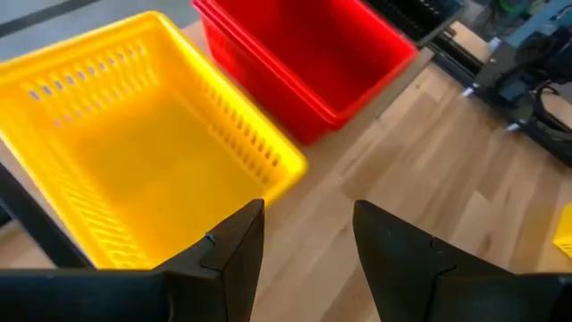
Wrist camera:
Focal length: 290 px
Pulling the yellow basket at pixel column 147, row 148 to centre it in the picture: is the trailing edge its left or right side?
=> left
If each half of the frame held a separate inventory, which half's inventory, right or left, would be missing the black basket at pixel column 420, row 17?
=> left
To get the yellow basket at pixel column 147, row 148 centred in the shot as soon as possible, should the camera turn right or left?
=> left
